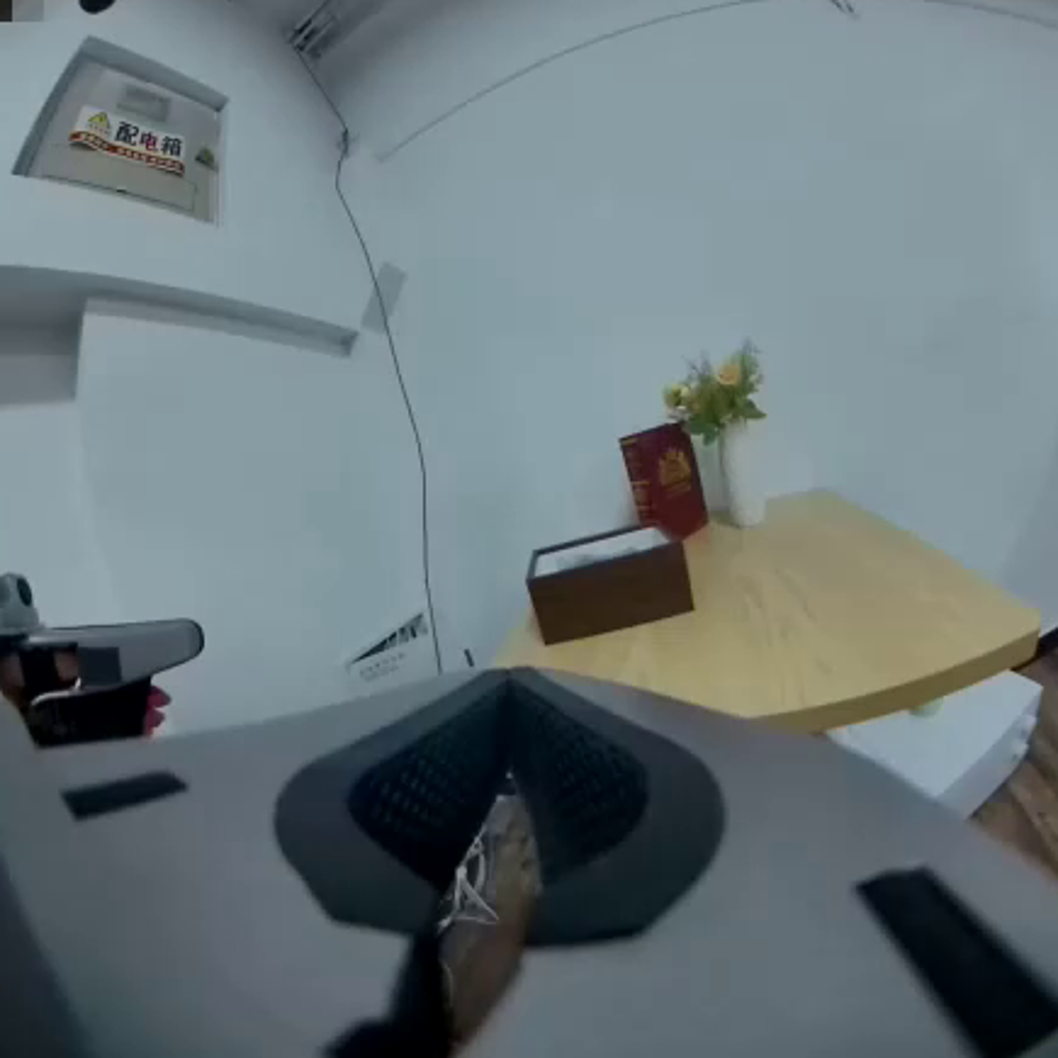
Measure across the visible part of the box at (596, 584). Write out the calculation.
True size ~ 19.7 cm
Opposite edges: (530, 599), (684, 565)
Size in pixels = sqrt((684 - 530)**2 + (599 - 565)**2) = 158 px
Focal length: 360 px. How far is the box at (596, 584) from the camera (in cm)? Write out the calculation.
Distance from the camera = focal length * true size / size in pixels = 360 * 19.7 / 158 = 44.9 cm
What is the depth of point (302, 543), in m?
0.738
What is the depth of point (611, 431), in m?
0.834
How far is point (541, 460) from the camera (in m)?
0.905
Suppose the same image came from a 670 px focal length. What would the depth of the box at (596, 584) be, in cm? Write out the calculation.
Distance from the camera = focal length * true size / size in pixels = 670 * 19.7 / 158 = 83.5 cm
